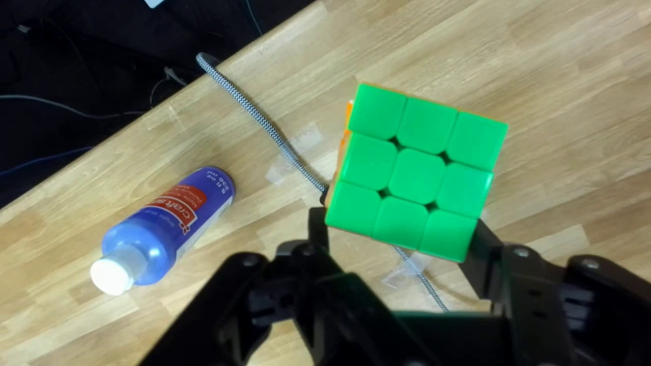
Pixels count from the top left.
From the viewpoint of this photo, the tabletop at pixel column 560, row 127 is 32.5 cm away.
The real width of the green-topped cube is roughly 1.9 cm.
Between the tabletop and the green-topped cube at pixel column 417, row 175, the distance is 25.4 cm.
